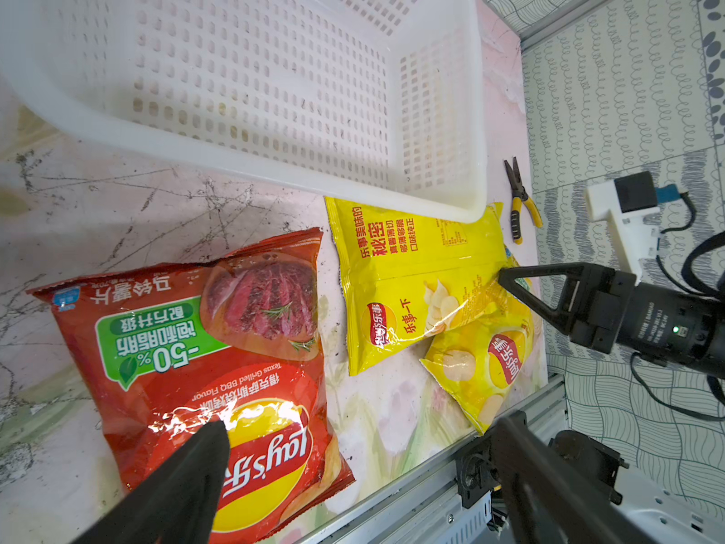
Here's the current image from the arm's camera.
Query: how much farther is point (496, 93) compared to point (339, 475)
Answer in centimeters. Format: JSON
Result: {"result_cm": 31.3}
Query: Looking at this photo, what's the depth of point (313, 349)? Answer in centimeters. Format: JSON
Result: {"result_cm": 22.5}
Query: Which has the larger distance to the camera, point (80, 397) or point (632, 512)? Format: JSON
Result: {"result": "point (632, 512)"}
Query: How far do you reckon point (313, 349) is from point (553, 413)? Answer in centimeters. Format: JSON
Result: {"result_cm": 62.0}
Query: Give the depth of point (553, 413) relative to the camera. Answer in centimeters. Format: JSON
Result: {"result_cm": 62.4}
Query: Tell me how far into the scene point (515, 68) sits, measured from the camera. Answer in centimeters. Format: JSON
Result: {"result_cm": 64.1}
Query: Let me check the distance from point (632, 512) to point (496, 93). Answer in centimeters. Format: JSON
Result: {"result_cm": 62.1}
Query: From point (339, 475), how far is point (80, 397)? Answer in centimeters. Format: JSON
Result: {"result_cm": 19.7}
